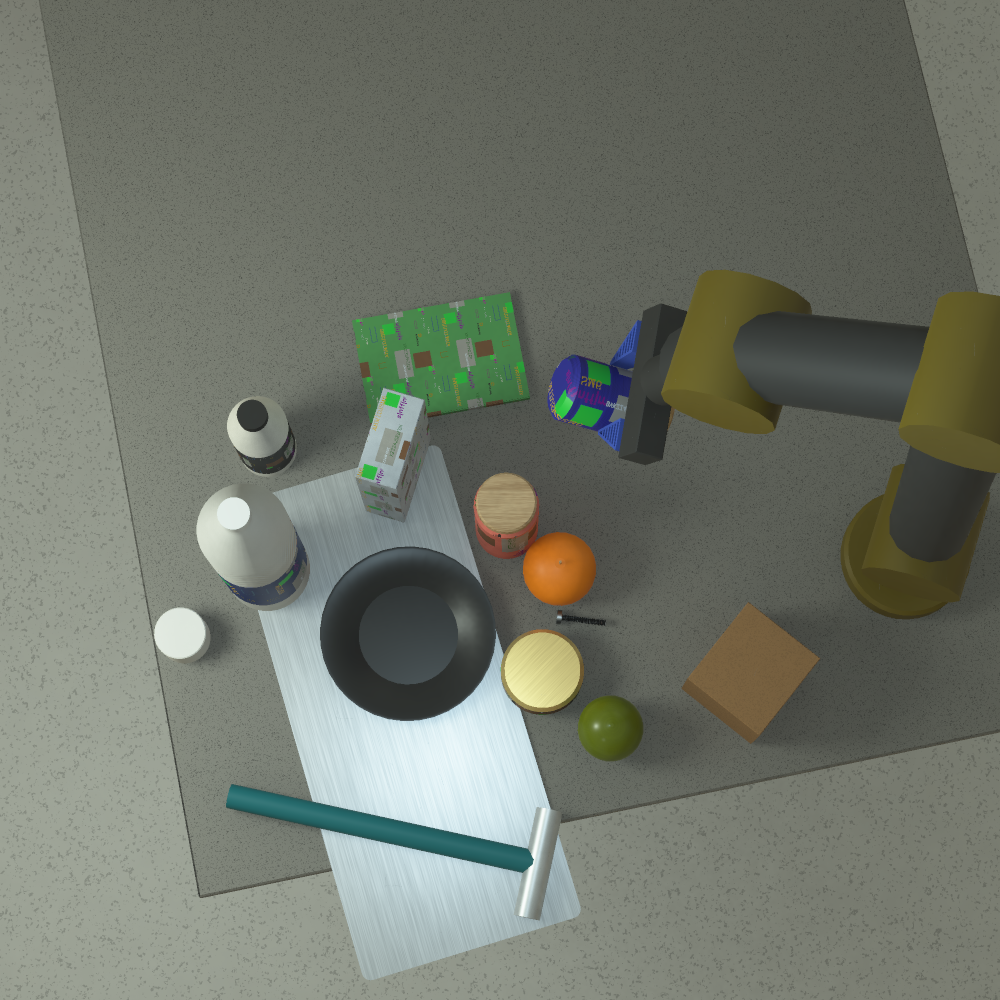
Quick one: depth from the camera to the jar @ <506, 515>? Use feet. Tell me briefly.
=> The jar @ <506, 515> sits 7.6 ft from the camera.
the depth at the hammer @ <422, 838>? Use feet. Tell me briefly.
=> The hammer @ <422, 838> appears at a camera distance of 7.8 ft.
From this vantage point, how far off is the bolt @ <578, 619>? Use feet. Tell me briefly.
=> The bolt @ <578, 619> sits 8.0 ft from the camera.
